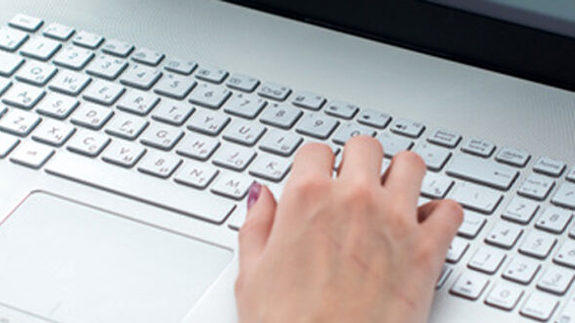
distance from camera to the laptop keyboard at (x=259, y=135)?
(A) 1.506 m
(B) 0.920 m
B
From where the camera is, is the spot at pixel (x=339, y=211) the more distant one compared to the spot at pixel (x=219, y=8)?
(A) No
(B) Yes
A
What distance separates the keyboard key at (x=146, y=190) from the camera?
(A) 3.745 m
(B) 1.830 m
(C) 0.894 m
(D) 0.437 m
C
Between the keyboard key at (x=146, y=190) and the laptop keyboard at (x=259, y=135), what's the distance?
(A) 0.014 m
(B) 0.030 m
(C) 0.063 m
C
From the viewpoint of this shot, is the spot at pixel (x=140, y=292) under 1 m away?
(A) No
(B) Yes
B
